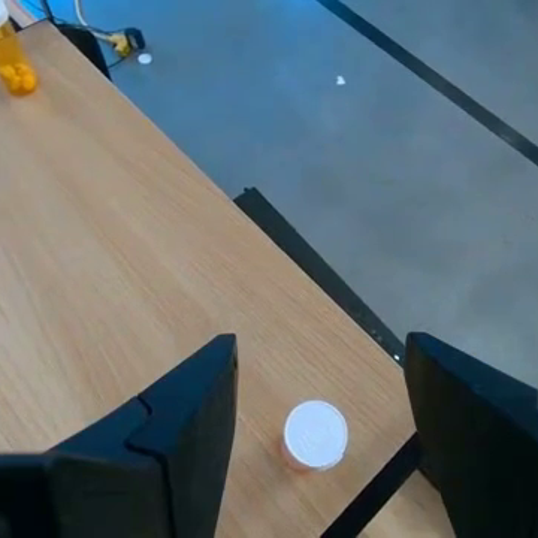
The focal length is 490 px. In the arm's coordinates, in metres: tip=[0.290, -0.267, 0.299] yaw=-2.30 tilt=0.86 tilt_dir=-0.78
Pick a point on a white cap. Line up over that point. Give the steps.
White cap: at (314, 431)
Going straight down, the gripper lands at: (294, 432)
Offset right in the image: about 0.009 m
Offset up in the image: about 0.001 m
Image right, in the arm's axes = (cos(yaw), sin(yaw)) = (cos(-2.30), sin(-2.30)) = (-0.666, -0.746)
Image up, in the arm's axes = (-sin(yaw), cos(yaw)) = (0.746, -0.666)
Move = offset right * image right + offset up * image up = 0.009 * (-0.666, -0.746) + 0.001 * (0.746, -0.666) = (-0.005, -0.007) m
Target = tip + move = (0.290, -0.267) + (-0.005, -0.007) = (0.285, -0.274) m
Distance to move = sqrt((-0.005)^2 + (-0.007)^2) = 0.009 m
Already lined up (within 0.02 m)? 0.009 < 0.02, so yes
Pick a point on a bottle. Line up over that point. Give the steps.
Bottle: at (20, 75)
Going straight down, the gripper lands at: (294, 432)
Offset right in the image: about -0.181 m
Offset up in the image: about 0.231 m
Image right, in the arm's axes = (cos(yaw), sin(yaw)) = (cos(-2.30), sin(-2.30)) = (-0.666, -0.746)
Image up, in the arm's axes = (-sin(yaw), cos(yaw)) = (0.746, -0.666)
Move = offset right * image right + offset up * image up = -0.181 * (-0.666, -0.746) + 0.231 * (0.746, -0.666) = (0.293, -0.019) m
Target = tip + move = (0.290, -0.267) + (0.293, -0.019) = (0.583, -0.286) m
Distance to move = sqrt(0.293^2 + (-0.019)^2) = 0.294 m
Already lined up (within 0.02 m)? 0.294 >= 0.02, so no
